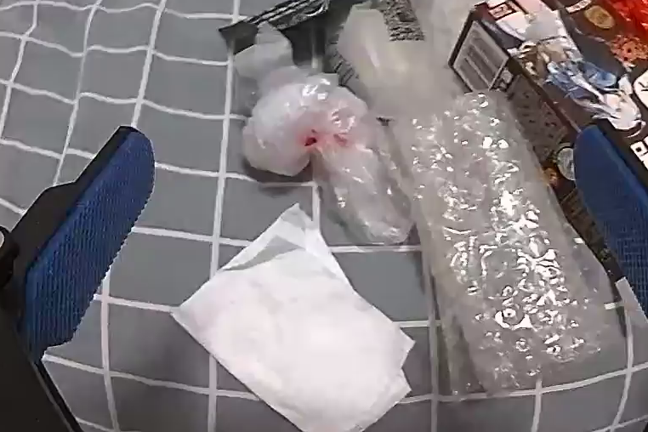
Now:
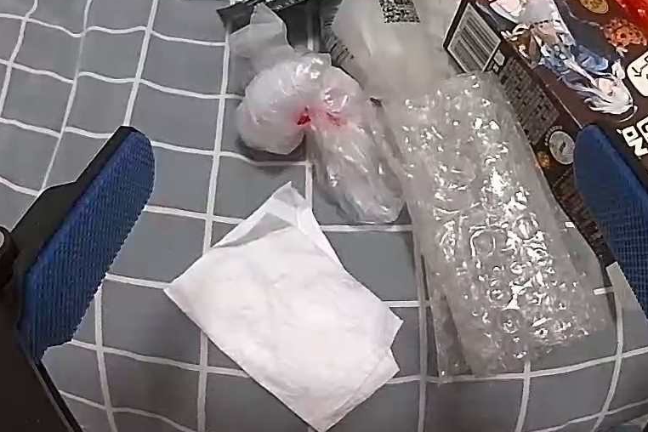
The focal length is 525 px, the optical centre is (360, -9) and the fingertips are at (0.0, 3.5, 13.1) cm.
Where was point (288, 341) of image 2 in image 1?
[298, 363]
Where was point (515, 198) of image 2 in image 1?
[526, 217]
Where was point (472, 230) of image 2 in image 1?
[483, 250]
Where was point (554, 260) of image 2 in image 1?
[565, 278]
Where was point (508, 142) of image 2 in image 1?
[517, 160]
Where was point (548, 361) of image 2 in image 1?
[560, 378]
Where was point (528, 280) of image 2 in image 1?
[540, 298]
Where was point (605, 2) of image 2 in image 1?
[610, 17]
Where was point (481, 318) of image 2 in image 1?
[493, 337]
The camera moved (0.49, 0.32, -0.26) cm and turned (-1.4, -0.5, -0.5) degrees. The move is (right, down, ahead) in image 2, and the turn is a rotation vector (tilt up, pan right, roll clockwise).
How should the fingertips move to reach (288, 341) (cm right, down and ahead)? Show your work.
Same point in image 1: (298, 363)
Lens distortion: large, but it has little effect on this depth
Without the rotation = (298, 363) rotated by (1.4, 0.5, 0.5) degrees = (301, 343)
Disparity in x = 301 − 288 = 13 px
Pixels from centre = 301 − 360 = -59 px
Depth = (focal length × move right − pixels from centre × move ahead) / disparity = (525 × 0.49 − (-59) × (-0.26)) / 13 = (257.25 − 15.34) / 13 = 241.91 / 13 = 18.6 cm
Right of the camera ≈ -3.1 cm
Down from the camera ≈ 14.9 cm
From the fingertips = (right, down, depth) − fingertips = (-3.1, 14.9, 18.6) − (0.0, 3.5, 13.1) = (-3.1, 11.4, 5.5) cm
Between the fingers? no
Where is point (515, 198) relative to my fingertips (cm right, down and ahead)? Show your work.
Same point in image 1: (526, 217)
Lens distortion: too large to triangulate
Depth by eye ≈ 20.5 cm
Right of the camera ≈ 6.6 cm
Down from the camera ≈ 8.8 cm
From the fingertips = (right, down, depth) − fingertips = (6.6, 8.8, 20.5) − (0.0, 3.5, 13.1) = (6.6, 5.3, 7.4) cm
Between the fingers? no
